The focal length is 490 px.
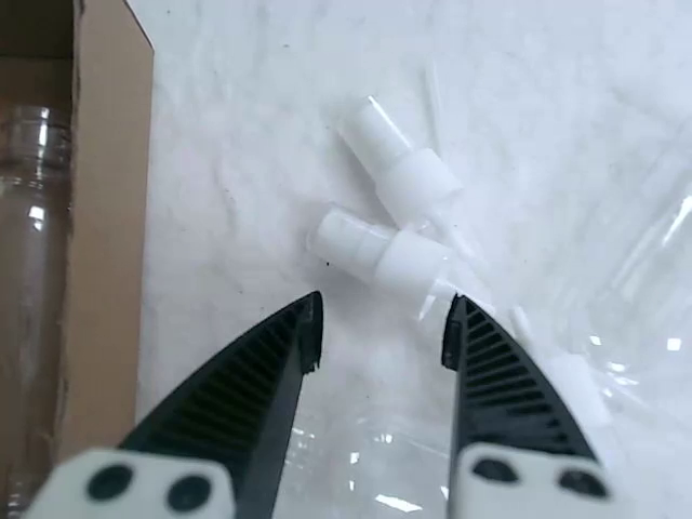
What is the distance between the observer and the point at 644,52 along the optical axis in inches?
7.57

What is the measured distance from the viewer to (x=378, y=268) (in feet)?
0.484

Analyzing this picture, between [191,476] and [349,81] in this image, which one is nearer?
[191,476]

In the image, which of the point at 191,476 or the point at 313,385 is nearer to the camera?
the point at 191,476

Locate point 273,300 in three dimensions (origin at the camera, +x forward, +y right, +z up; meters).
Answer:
(0.166, -0.028, -0.014)

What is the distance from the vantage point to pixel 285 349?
0.116 m

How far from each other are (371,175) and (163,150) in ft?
0.241

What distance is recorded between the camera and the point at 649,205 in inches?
7.11

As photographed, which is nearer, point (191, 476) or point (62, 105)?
point (191, 476)

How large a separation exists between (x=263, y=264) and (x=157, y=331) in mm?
41

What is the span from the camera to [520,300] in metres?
0.172

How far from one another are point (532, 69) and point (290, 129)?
0.096 metres

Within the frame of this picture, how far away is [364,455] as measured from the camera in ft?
0.528

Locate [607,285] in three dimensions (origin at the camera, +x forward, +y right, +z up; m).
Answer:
(0.174, 0.089, -0.009)

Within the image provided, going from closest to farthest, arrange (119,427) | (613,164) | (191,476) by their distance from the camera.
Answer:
(191,476) → (119,427) → (613,164)

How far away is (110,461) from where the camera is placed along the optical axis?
7.5cm

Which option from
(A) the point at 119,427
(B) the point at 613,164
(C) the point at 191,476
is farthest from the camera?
(B) the point at 613,164

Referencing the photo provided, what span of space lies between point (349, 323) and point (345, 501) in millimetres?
57

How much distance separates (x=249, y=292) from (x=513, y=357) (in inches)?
3.58

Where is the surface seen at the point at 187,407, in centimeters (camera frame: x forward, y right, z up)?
(9.3, -3.2, -2.8)

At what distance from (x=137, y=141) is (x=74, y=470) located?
11.2 centimetres

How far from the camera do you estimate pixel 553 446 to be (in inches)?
3.39

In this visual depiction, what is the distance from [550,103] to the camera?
0.186 m
